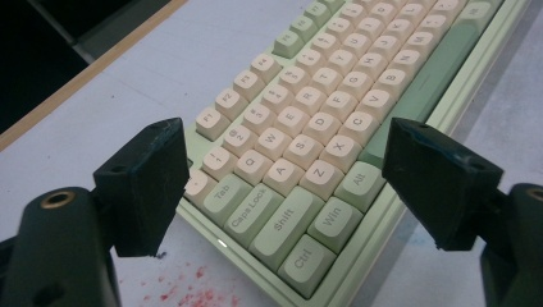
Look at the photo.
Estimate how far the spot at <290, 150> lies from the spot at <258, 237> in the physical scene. The distance separating the spot at <258, 237> and the spot at <290, 150> is roughly 5.1 cm.
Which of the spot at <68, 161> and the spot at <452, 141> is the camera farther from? Of the spot at <68, 161> and the spot at <452, 141>, the one farther from the camera is the spot at <68, 161>.
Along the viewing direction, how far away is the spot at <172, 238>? The camera depth at the spot at <172, 238> is 18.3 cm.
